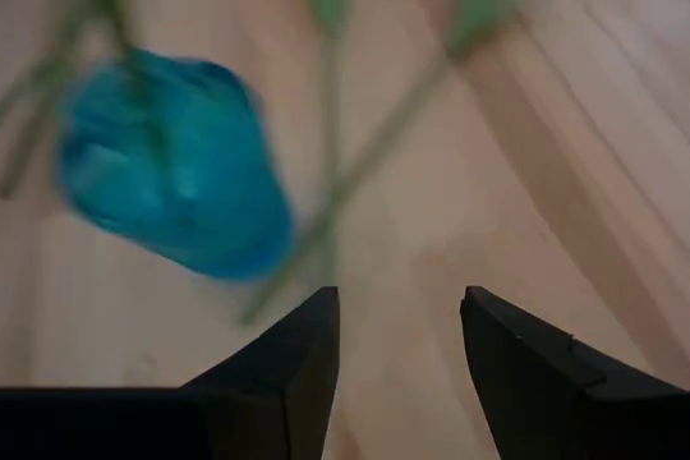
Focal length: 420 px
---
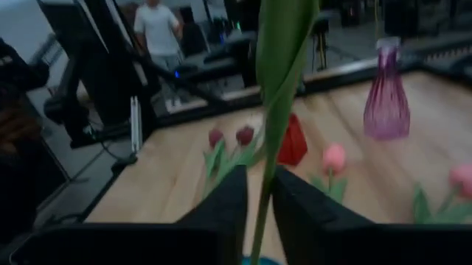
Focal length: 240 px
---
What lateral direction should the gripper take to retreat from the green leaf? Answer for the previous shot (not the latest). left
